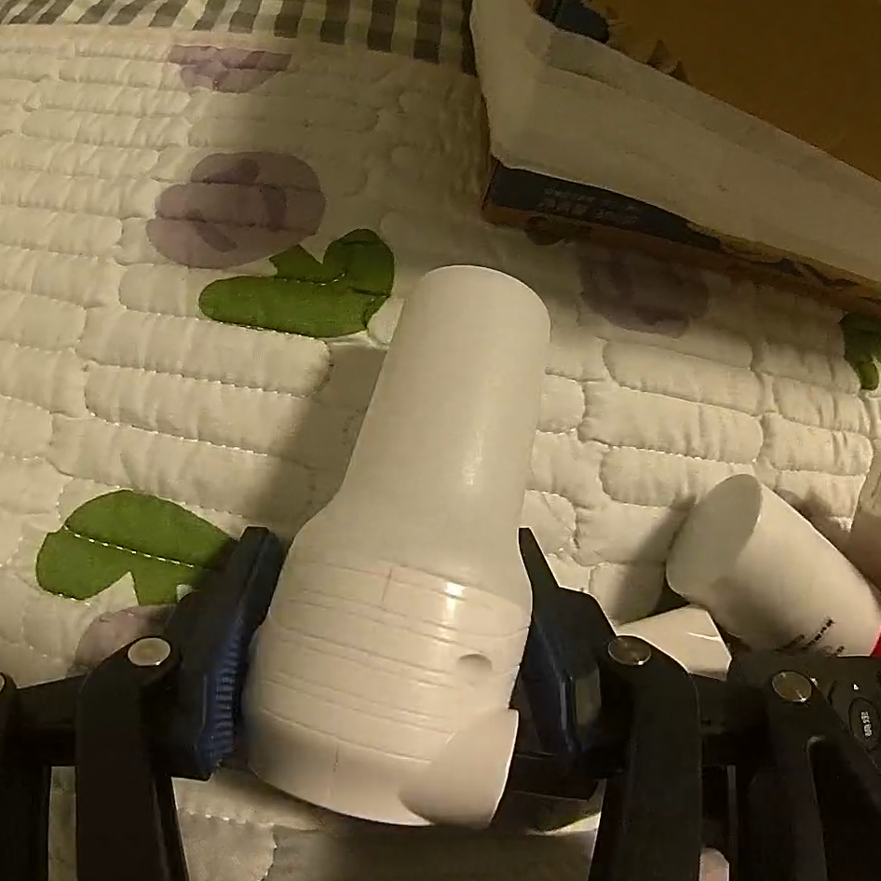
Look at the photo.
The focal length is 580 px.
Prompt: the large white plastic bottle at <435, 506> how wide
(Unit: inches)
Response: Somewhere near 1.4 in.

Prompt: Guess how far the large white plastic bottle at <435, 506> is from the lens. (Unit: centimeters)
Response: I'd say 8.5 cm.

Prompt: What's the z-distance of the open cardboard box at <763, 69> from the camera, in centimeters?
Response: 8.2 cm from the camera.

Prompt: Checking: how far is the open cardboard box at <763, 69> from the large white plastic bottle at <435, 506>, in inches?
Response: About 4.2 in apart.

